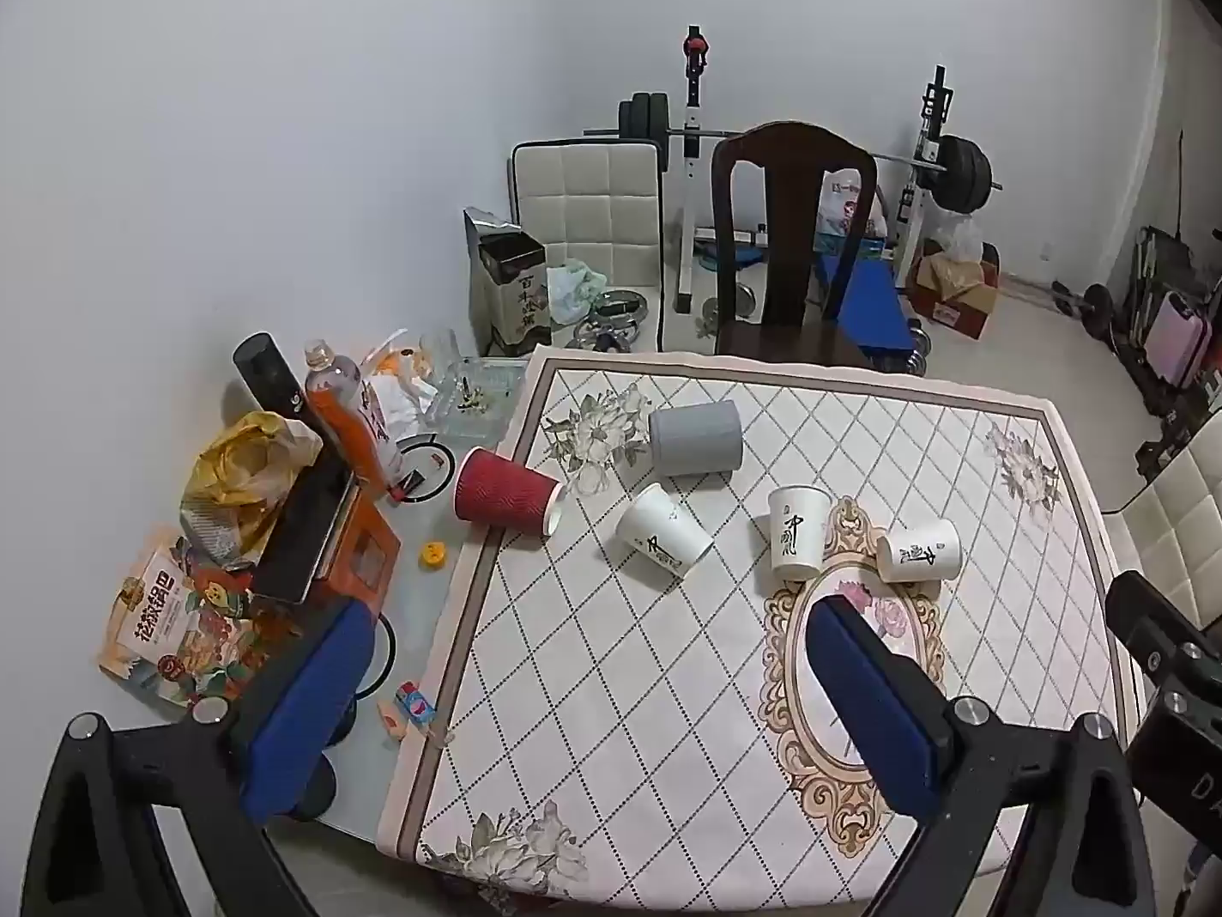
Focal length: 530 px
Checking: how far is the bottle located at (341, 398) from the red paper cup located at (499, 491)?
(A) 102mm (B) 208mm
(B)
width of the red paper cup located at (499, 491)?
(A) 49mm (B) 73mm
(B)
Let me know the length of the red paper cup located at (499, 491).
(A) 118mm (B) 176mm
(A)
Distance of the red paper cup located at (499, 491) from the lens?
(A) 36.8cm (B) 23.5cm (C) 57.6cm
(C)
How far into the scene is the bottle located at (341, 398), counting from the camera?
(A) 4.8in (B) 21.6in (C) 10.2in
(B)
